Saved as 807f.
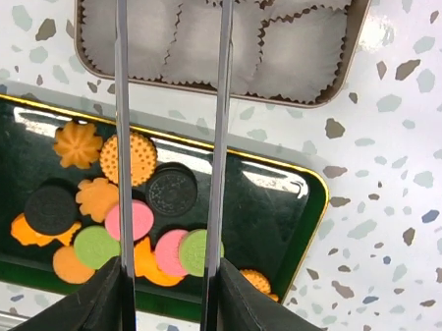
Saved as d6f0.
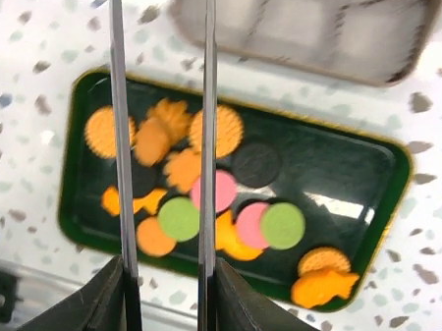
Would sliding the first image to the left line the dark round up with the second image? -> no
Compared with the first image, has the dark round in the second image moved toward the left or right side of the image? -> right
